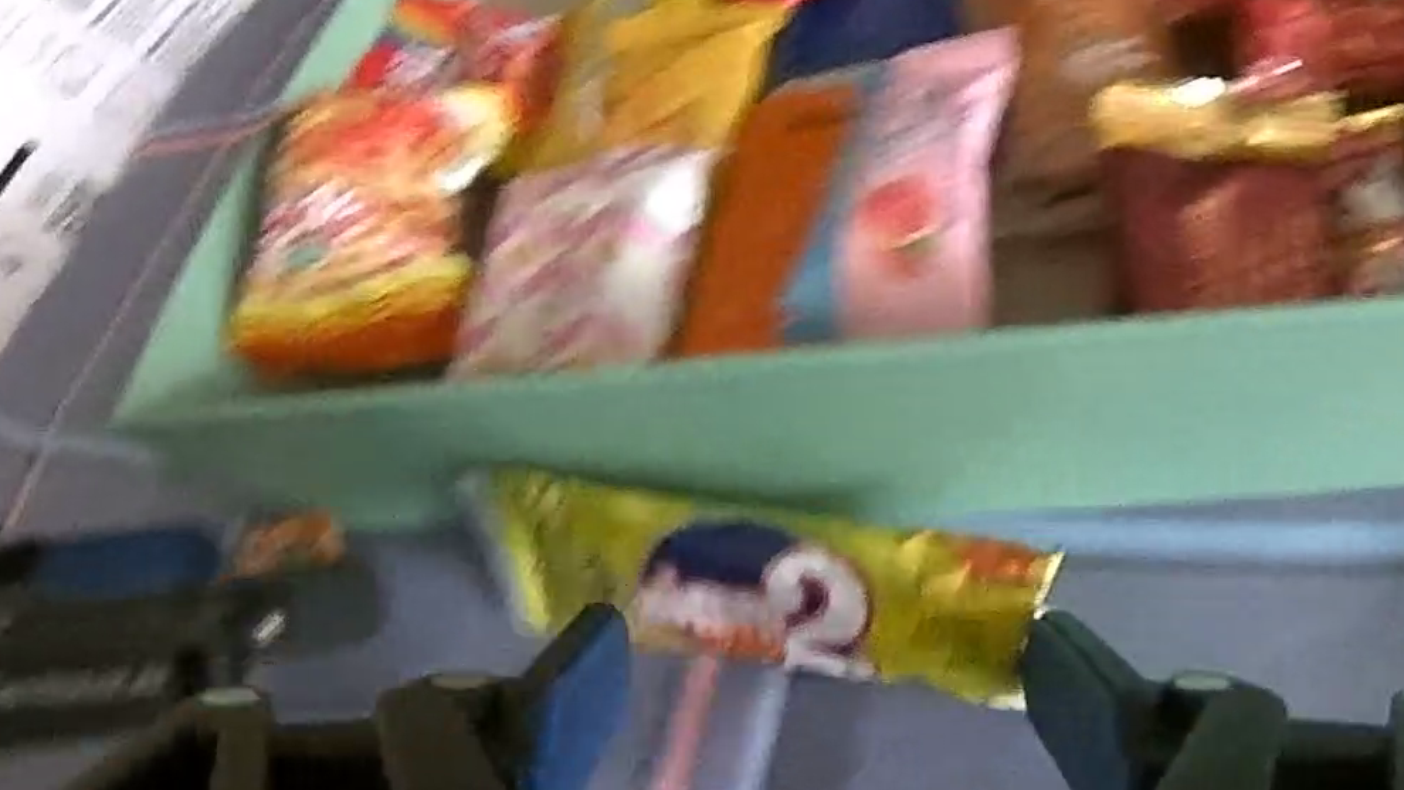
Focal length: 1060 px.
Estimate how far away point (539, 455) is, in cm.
20.0
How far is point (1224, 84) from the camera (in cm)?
19.3
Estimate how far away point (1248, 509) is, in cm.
18.4
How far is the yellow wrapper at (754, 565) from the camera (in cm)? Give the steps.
Physical span ≈ 2.7 cm
Edges: (740, 660), (764, 509)
Span in the image = √((764 − 740)² + (660 − 509)²) = 153 px
Distance = focal length × physical span / span in the image = 1060 × 2.7 / 153 = 18.7 cm
